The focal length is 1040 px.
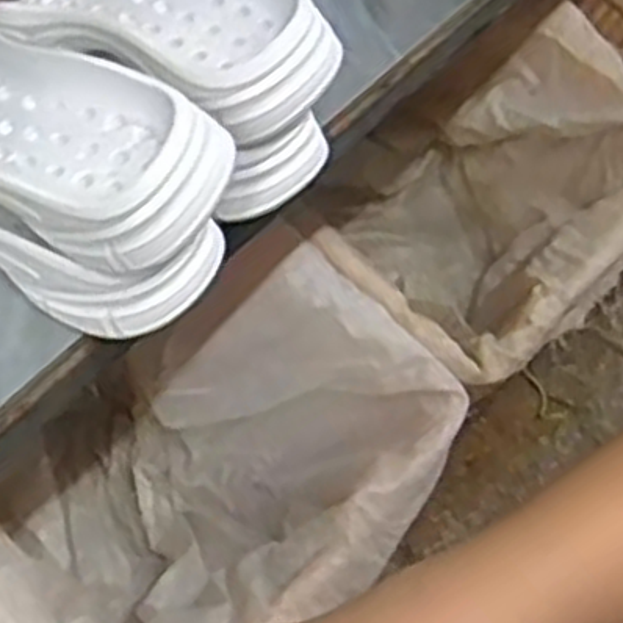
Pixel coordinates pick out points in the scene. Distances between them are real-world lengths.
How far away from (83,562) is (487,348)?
49.5cm

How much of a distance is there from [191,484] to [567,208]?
601mm

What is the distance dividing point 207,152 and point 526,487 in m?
1.181

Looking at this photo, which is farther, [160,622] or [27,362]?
[160,622]

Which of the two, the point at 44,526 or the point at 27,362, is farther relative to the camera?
the point at 44,526

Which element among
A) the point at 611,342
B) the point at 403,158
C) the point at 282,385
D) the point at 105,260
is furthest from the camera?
the point at 611,342

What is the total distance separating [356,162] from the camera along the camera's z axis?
1447 millimetres

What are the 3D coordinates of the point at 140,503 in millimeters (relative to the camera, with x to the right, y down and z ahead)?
(-210, 236, 1257)

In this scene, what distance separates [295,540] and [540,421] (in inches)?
28.24

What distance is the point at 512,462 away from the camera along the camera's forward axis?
1575mm

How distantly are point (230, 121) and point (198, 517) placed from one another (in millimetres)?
782

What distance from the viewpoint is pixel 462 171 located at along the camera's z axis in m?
1.471

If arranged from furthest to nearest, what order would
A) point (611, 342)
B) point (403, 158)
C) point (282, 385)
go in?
point (611, 342)
point (403, 158)
point (282, 385)

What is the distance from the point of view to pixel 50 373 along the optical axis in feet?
1.729

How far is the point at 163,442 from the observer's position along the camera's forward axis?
1257 millimetres

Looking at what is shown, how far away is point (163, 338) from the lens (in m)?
1.107

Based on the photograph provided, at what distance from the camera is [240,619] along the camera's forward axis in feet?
2.991

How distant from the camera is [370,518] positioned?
3.147 feet

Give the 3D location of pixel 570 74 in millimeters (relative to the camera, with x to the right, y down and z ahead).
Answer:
(307, -279, 1284)

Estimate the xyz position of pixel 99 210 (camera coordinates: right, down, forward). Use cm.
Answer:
(-9.7, -4.5, 48.1)

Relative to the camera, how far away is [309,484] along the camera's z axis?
43.61 inches

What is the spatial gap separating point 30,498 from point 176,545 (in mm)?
186
